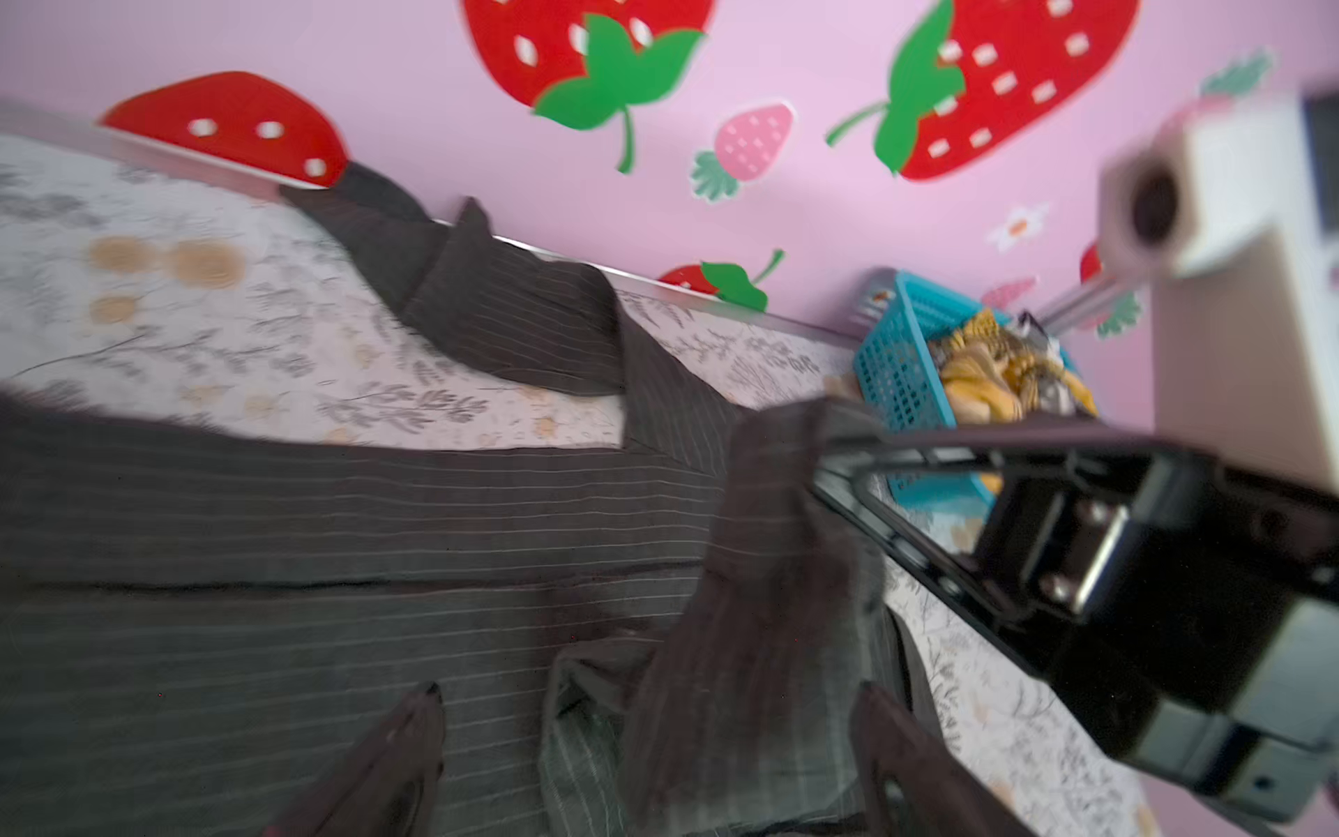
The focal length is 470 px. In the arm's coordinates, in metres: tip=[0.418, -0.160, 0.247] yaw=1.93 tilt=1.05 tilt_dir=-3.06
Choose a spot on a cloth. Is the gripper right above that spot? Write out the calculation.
Cloth: at (239, 585)
Going straight down, the gripper lands at: (474, 726)
Offset right in the image ≈ -0.132 m
Offset up in the image ≈ 0.063 m
Image right, in the arm's axes = (cos(yaw), sin(yaw)) = (cos(1.93), sin(1.93)) = (-0.352, 0.936)
Image up, in the arm's axes = (-sin(yaw), cos(yaw)) = (-0.936, -0.352)
Move = offset right × image right + offset up × image up = -0.132 × (-0.352, 0.936) + 0.063 × (-0.936, -0.352) = (-0.013, -0.146) m
Goal = tip + move = (0.418, -0.160) + (-0.013, -0.146) = (0.405, -0.306) m
Distance to move = √((-0.013)² + (-0.146)²) = 0.147 m
Lined up (within 0.02 m)? 0.147 ≥ 0.02, so no
